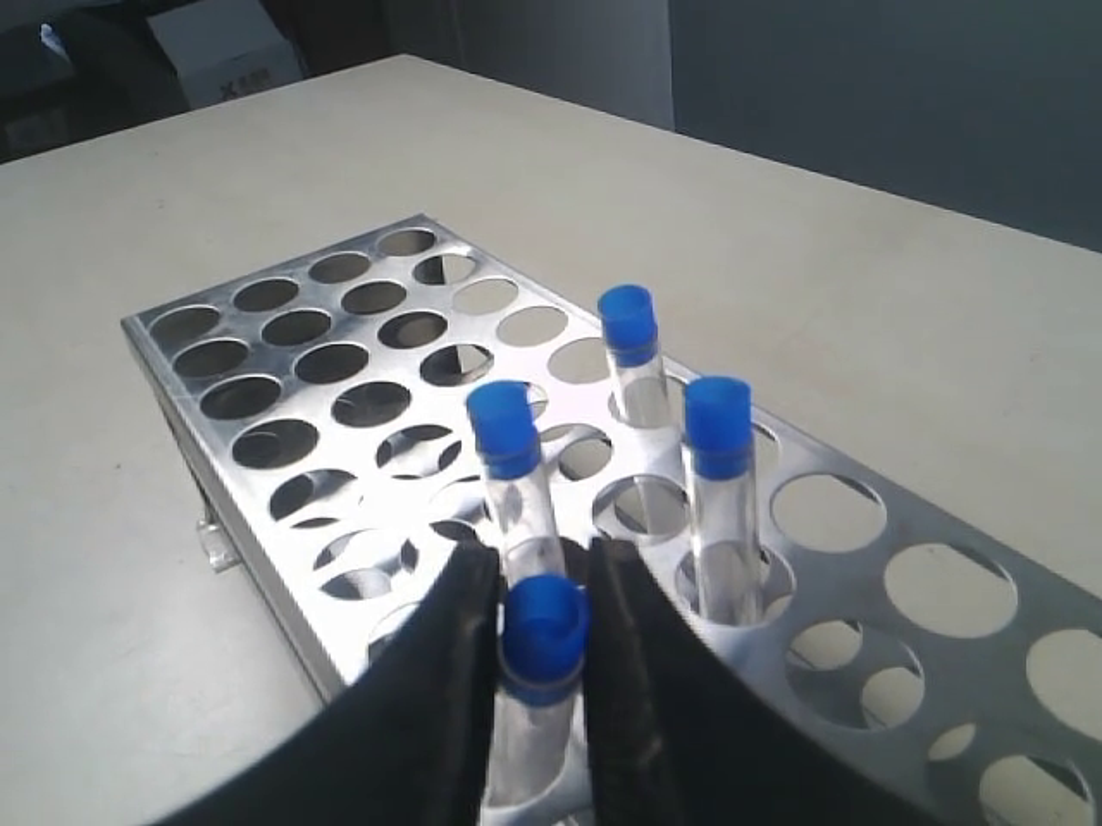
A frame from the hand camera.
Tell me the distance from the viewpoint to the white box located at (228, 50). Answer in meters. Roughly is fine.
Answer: approximately 1.46 m
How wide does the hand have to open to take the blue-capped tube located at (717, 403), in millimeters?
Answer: approximately 11 mm
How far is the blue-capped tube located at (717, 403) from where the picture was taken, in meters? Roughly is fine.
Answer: approximately 0.14 m
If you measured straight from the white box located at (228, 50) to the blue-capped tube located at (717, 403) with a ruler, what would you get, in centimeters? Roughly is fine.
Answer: approximately 154 cm
